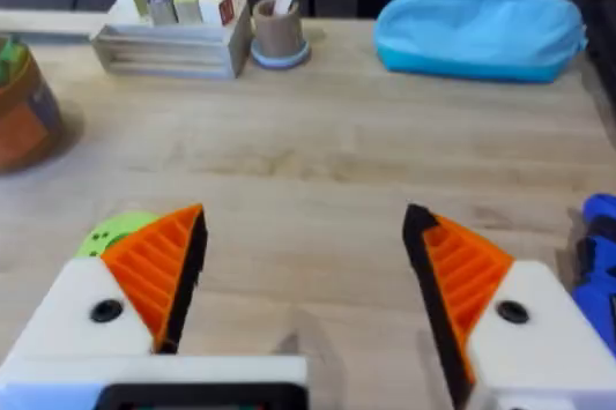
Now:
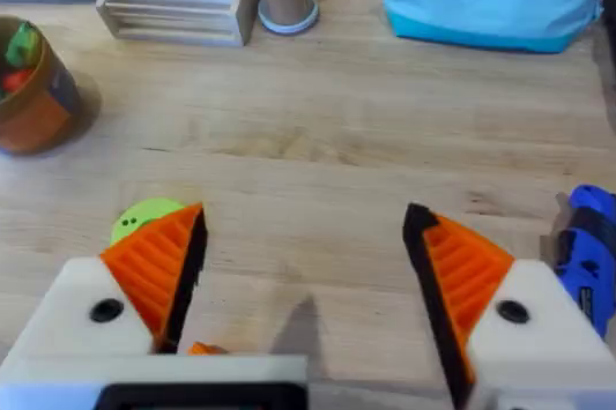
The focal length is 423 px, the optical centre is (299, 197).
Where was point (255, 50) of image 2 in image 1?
[247, 81]
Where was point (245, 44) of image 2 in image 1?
[237, 77]
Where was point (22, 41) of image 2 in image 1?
[7, 54]
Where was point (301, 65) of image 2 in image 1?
[292, 93]
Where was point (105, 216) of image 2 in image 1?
[75, 234]
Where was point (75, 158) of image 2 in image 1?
[50, 178]
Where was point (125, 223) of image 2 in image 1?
[95, 238]
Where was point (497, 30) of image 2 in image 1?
[486, 58]
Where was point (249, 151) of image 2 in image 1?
[236, 170]
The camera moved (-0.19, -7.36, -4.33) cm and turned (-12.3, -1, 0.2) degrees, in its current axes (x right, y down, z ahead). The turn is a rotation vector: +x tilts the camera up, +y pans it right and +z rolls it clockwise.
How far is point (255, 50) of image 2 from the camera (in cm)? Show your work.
Match in image 1: (247, 81)
Lens distortion: small
Without the rotation = (247, 81) rotated by (12.3, 1, -0.2) degrees = (250, -24)
Disparity in y = -24 − 50 = -74 px
Pixels from centre = -24 − 197 = -221 px
Depth = (focal length × move down − pixels from centre × move ahead) / disparity = (423 × (-7.36) − (-221) × (-4.33)) / (-74) = (-3113.28 − 956.93) / (-74) = -4070.21 / (-74) = 55.0 cm
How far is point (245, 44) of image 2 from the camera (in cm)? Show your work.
Match in image 1: (237, 77)
Lens distortion: small
Without the rotation = (237, 77) rotated by (12.3, 1, -0.2) degrees = (239, -29)
Disparity in y = -29 − 44 = -73 px
Pixels from centre = -29 − 197 = -226 px
Depth = (focal length × move down − pixels from centre × move ahead) / disparity = (423 × (-7.36) − (-226) × (-4.33)) / (-73) = (-3113.28 − 978.58) / (-73) = -4091.86 / (-73) = 56.1 cm
